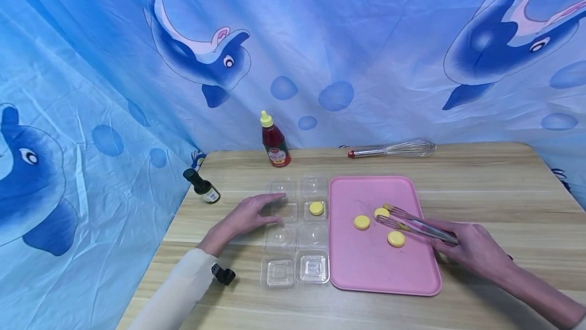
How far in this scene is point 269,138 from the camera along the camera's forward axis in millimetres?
636

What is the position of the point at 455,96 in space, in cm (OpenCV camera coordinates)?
(37.2, -17.5, 50.7)

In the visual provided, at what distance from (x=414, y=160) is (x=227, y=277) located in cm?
58.9

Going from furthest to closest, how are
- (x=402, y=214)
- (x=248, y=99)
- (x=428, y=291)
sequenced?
(x=248, y=99) → (x=402, y=214) → (x=428, y=291)

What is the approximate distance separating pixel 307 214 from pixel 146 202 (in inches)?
15.81

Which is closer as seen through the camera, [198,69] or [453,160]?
[198,69]

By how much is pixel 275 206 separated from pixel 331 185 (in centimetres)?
16.8

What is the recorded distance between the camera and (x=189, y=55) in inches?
19.68

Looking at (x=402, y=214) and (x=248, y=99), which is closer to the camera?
(x=402, y=214)

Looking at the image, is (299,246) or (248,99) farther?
(248,99)

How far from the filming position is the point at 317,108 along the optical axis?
1.924ft

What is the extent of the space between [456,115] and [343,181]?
340 mm

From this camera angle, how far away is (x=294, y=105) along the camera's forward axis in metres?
0.605

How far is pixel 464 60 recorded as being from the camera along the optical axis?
427mm

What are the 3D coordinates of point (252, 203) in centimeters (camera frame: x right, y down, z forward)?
(-9.2, 9.8, 52.5)

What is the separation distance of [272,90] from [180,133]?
35.7cm

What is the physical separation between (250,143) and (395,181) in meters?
0.474

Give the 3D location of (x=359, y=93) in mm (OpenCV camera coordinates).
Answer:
(163, -193, 547)

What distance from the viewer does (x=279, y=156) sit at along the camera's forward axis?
678 millimetres

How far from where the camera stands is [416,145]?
0.671m

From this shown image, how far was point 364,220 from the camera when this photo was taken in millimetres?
547

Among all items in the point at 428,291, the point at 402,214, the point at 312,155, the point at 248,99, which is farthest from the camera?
the point at 312,155

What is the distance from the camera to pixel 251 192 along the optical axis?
673 millimetres
